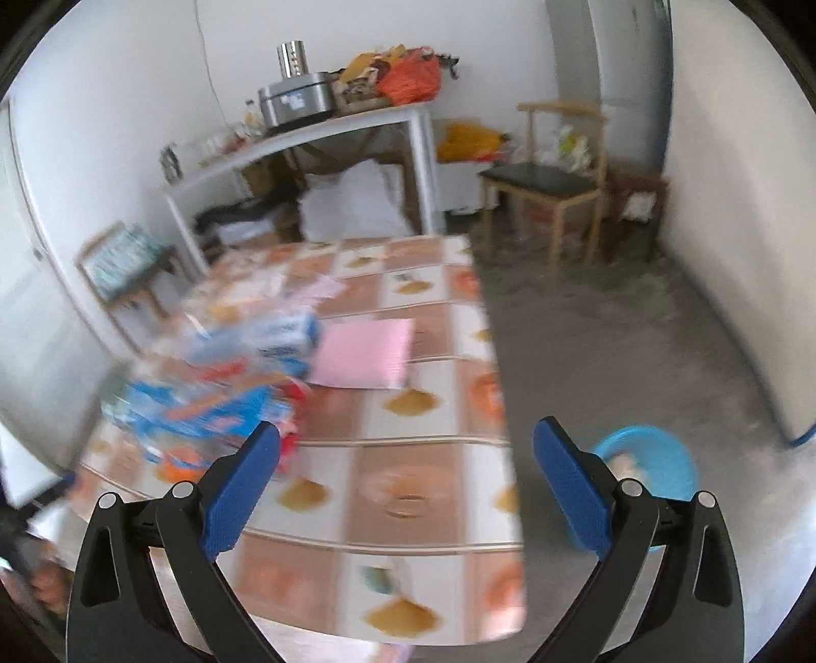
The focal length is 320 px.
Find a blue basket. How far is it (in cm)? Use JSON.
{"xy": [661, 452], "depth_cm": 43.9}
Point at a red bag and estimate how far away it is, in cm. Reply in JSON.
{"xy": [414, 79], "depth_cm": 88.5}
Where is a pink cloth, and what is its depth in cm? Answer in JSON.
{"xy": [358, 353], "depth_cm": 32.8}
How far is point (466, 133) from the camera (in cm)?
170.0
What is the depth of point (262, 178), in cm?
158.9
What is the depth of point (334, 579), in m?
0.18
